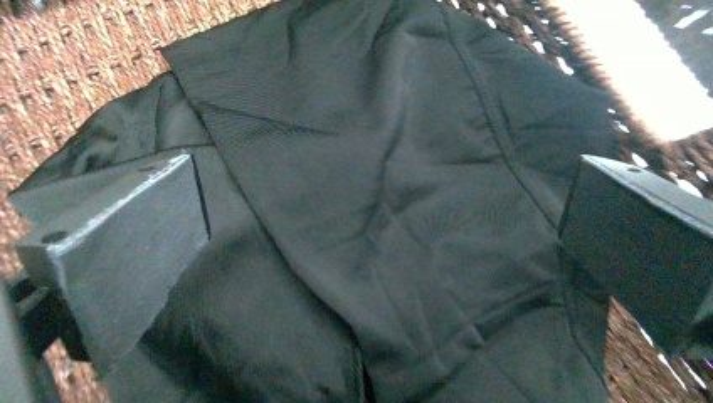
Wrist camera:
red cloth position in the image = No red cloth in this image
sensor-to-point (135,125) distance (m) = 0.146
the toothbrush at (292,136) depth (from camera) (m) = Not in view
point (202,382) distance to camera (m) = 0.123
